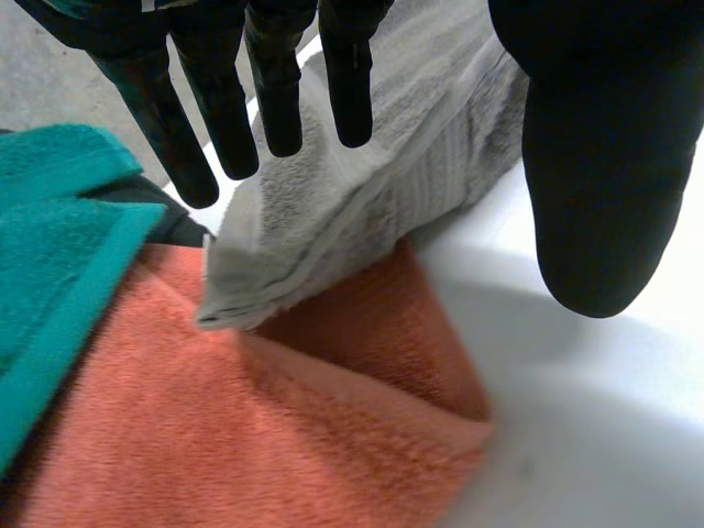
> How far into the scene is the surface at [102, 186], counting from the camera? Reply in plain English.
The surface at [102, 186] is at a depth of 22.9 centimeters.
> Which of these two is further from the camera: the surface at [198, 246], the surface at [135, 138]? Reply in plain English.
Of the surface at [198, 246] and the surface at [135, 138], the one sitting further away is the surface at [135, 138].
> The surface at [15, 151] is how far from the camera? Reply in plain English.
The surface at [15, 151] sits 21.9 centimeters from the camera.
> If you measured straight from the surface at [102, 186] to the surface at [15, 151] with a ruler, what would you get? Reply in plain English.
The Euclidean distance from the surface at [102, 186] to the surface at [15, 151] measures 4.3 centimeters.
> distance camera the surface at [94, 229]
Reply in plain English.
The z-distance from the camera to the surface at [94, 229] is 17.9 centimeters.
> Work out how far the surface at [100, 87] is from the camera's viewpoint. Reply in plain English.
The surface at [100, 87] lies at roughly 53.2 centimeters from the camera.
